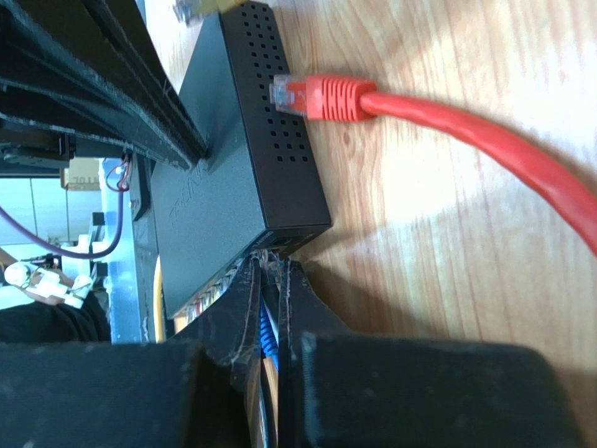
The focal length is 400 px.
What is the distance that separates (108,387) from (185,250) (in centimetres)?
17.0

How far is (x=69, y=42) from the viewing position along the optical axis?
0.350 feet

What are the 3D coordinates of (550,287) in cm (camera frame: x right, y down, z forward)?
(4.7, 1.2, 7.8)

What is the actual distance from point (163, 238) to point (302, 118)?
4.92 inches

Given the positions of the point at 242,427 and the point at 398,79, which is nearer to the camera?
the point at 242,427

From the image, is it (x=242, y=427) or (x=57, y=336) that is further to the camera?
(x=57, y=336)

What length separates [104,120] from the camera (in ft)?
0.50

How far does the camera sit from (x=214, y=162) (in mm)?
159

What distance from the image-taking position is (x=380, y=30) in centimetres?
11.2

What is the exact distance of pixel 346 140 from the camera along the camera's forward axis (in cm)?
12.8

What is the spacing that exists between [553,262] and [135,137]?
14.2cm

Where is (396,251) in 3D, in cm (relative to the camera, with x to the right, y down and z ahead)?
(2.7, 0.7, 11.2)

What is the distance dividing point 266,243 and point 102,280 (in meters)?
0.82

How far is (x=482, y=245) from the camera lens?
0.09 meters

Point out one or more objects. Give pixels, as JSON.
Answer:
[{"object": "blue cable", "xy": [263, 331]}]

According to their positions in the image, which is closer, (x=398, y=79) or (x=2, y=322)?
(x=398, y=79)

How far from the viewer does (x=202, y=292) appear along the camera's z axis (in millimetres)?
189

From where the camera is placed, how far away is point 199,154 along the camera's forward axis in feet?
0.54
